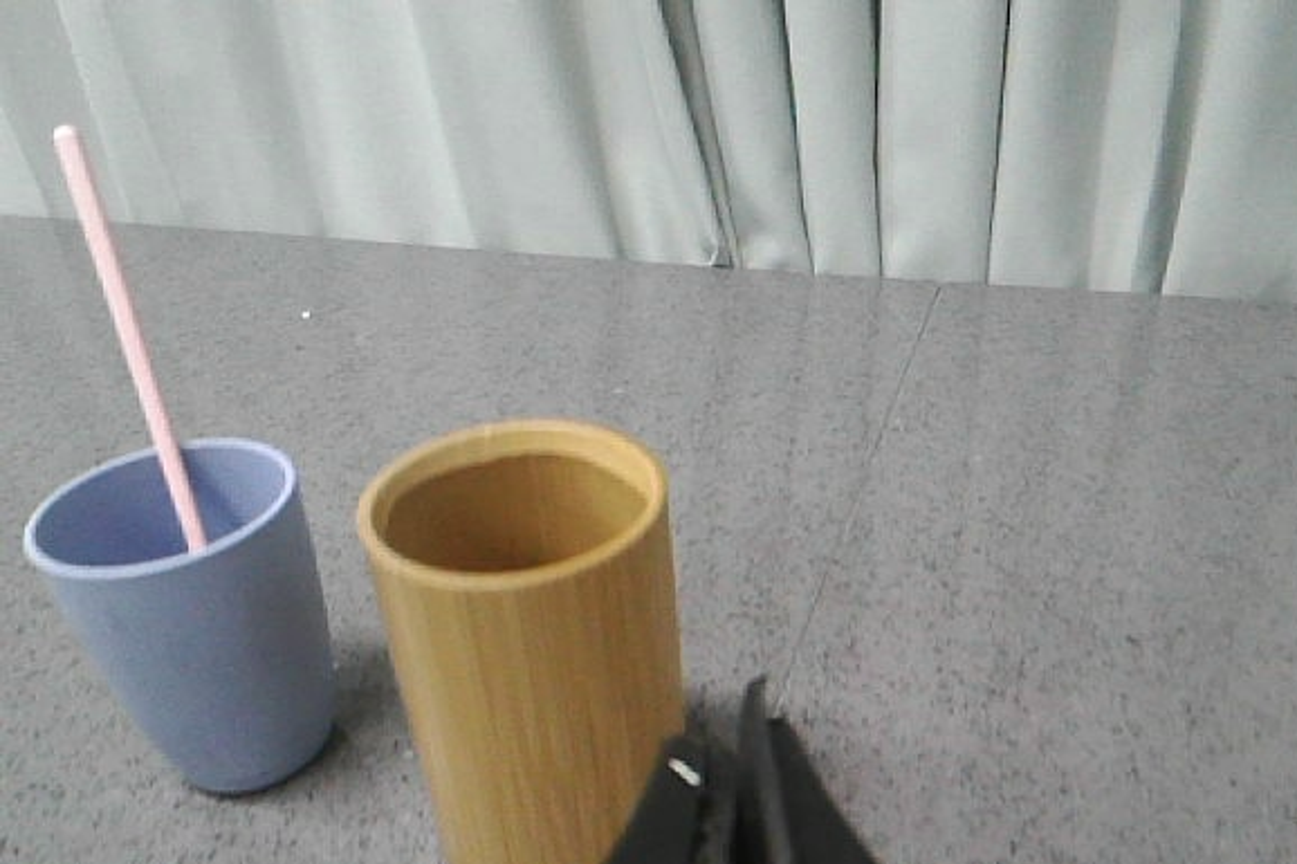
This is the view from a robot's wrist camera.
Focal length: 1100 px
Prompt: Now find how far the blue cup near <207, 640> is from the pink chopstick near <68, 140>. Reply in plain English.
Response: Looks like 166 mm.

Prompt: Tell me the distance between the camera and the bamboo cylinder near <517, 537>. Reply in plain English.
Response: Around 338 mm.

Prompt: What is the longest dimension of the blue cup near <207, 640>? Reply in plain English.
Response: It comes to about 116 mm.

